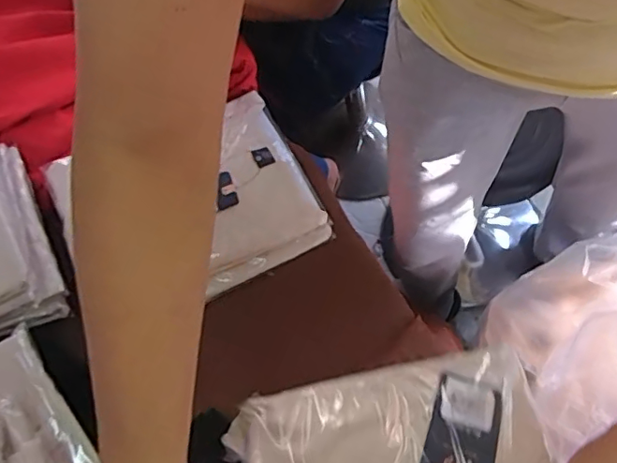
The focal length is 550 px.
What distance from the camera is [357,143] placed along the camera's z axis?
1.388 m

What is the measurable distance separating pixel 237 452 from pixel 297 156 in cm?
33.6

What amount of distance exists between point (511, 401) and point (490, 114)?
32.1 cm

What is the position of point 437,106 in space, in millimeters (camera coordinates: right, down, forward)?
(141, -134, 569)

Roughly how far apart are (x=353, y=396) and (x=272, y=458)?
0.068m

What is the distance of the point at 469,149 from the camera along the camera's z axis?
0.619 m

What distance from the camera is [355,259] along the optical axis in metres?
0.631

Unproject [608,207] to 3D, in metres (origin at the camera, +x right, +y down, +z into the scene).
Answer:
(0.409, -0.032, 0.694)

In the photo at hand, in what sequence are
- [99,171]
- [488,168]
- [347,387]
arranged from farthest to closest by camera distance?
[488,168], [347,387], [99,171]

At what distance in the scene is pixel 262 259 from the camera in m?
0.645

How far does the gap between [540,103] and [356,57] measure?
430mm

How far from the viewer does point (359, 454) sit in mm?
371

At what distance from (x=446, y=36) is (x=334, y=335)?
0.329 metres

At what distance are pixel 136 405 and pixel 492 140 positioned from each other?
1.572 feet

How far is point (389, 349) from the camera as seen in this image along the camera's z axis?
57.5 centimetres

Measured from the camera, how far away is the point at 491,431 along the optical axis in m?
0.362

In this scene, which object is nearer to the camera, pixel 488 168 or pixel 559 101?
pixel 559 101

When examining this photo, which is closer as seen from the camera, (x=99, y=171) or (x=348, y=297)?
(x=99, y=171)

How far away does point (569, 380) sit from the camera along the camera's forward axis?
25.58 inches

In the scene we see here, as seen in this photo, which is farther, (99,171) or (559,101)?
(559,101)

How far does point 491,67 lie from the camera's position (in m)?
0.489

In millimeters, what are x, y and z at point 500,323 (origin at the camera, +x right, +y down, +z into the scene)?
(296, 139, 811)

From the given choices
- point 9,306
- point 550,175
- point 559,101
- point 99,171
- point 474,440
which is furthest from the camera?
point 550,175
